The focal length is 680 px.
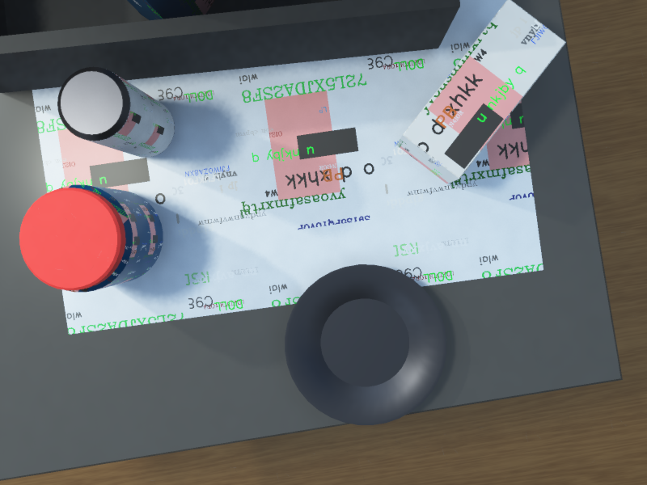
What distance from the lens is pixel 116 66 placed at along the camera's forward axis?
570 millimetres

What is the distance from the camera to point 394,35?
55.4 centimetres

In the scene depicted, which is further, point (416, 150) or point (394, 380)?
point (394, 380)

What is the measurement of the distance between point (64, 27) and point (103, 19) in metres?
0.036

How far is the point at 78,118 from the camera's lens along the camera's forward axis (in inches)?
19.23

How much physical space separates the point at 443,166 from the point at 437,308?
13.3 centimetres

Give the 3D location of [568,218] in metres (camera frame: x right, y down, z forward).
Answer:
(0.219, -0.021, 0.610)

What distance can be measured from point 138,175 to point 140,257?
3.87 inches

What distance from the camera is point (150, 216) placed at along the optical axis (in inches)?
23.36

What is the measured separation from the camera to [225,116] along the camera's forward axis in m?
0.619

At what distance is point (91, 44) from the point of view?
1.642ft

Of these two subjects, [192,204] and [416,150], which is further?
[192,204]

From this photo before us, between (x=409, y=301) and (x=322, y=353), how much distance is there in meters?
0.092

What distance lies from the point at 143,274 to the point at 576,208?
393 mm

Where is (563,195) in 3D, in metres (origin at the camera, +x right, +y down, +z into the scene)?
(0.214, -0.042, 0.610)

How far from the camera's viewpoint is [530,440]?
4.094 ft

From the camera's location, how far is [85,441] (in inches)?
24.91

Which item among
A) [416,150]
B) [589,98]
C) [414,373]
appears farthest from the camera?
[589,98]

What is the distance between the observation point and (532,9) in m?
0.606

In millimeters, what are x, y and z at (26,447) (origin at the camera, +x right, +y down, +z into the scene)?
(-276, 191, 635)

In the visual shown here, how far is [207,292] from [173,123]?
156 millimetres

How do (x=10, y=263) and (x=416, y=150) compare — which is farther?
(x=10, y=263)

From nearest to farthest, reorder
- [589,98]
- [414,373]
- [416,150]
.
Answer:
1. [416,150]
2. [414,373]
3. [589,98]
